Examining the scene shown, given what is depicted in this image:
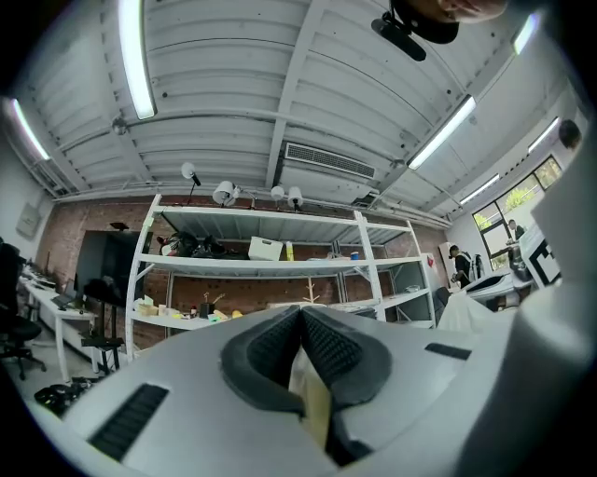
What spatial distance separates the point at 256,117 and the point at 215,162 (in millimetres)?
839

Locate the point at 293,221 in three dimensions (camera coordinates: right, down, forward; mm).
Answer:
(-44, -153, 1272)

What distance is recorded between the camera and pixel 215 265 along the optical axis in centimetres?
85.4

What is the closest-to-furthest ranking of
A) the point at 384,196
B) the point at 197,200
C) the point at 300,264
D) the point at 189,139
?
1. the point at 300,264
2. the point at 189,139
3. the point at 197,200
4. the point at 384,196

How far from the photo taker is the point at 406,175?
2030mm

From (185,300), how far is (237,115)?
2.028 metres

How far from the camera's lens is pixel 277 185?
1991 millimetres

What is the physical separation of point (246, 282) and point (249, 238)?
1.648 feet

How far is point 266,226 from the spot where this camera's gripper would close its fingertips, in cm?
127.2

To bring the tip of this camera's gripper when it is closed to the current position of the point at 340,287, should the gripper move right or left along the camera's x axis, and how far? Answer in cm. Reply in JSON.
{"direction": "right", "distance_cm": 52.2}

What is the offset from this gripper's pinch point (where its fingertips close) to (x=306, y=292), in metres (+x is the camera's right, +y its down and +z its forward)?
(0.088, 0.585, 1.481)

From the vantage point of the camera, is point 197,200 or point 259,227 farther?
point 197,200

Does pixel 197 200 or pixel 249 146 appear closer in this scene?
pixel 249 146

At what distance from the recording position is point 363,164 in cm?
162.0

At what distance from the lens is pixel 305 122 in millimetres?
1111

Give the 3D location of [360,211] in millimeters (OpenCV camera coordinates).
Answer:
(1096, -477, 2335)

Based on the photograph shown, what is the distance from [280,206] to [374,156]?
156.6 cm

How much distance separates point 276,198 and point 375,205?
1790 mm

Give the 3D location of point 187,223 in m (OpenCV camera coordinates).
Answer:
(-1.048, -0.141, 1.123)

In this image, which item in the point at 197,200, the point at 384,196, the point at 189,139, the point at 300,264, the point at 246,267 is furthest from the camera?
the point at 384,196

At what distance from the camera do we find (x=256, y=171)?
189.1 cm

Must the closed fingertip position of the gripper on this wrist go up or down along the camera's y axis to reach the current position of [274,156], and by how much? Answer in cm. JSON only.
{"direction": "up", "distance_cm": 99.3}

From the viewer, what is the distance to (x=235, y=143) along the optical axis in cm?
144.0

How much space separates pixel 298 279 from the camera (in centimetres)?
163.0

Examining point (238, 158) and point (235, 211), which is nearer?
point (235, 211)

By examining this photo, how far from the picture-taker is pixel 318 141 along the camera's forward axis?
4.987ft

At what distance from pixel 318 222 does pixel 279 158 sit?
97.4cm
